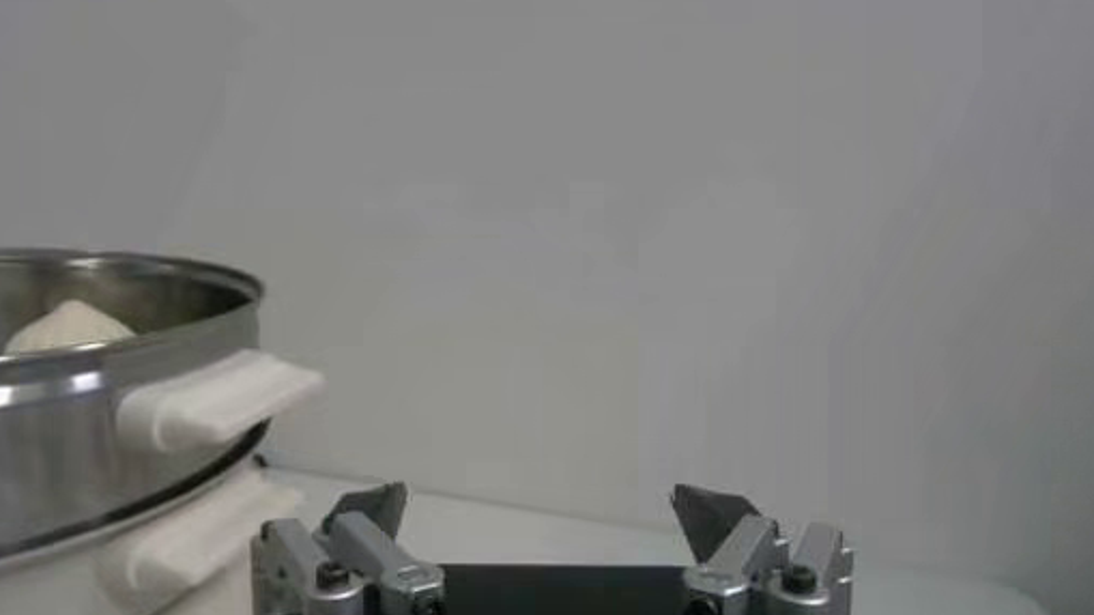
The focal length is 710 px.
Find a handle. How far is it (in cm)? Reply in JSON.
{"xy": [188, 411], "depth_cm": 27.0}
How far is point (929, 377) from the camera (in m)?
0.53
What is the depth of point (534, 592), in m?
0.16
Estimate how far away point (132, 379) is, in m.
0.27
